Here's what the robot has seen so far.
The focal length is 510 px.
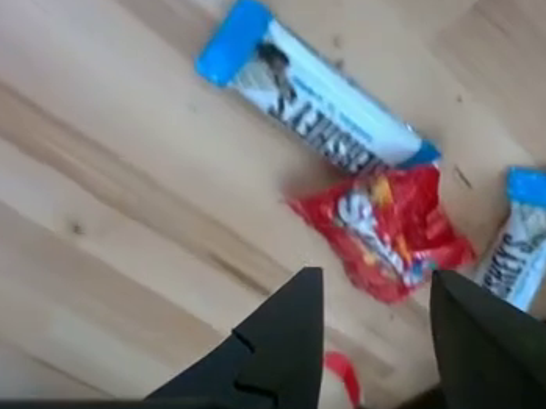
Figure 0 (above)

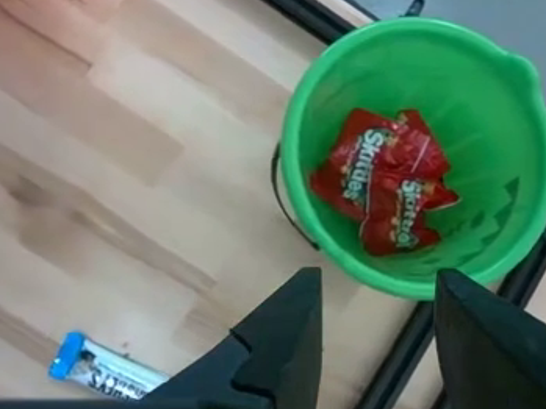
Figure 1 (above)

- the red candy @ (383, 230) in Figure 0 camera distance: 7.8 in
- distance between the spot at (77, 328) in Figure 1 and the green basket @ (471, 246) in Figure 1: 11.6 in
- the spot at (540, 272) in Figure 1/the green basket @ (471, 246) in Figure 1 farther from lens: the spot at (540, 272) in Figure 1
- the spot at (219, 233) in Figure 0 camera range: 9.4 in
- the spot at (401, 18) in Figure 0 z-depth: 6.9 in
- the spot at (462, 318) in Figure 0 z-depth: 3.2 in
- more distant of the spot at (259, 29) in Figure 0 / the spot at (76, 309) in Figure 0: the spot at (76, 309) in Figure 0
